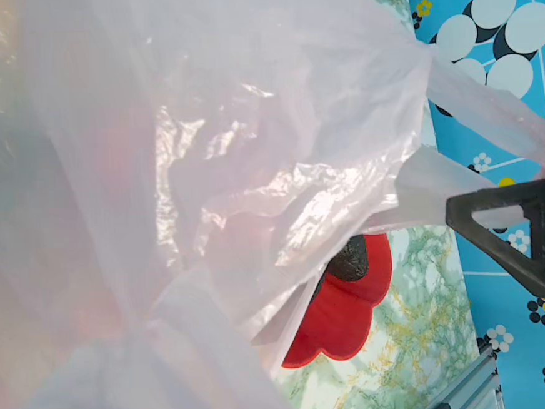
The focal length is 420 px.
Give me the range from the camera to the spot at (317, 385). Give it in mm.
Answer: Depth: 417 mm.
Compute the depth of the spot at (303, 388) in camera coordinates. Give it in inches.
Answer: Its depth is about 15.9 in.
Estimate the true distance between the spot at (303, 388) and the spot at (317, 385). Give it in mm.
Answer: That's roughly 21 mm.
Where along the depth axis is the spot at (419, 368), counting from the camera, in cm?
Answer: 56.0 cm or so.
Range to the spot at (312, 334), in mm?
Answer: Looks like 377 mm.
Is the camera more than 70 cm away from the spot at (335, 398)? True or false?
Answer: False.
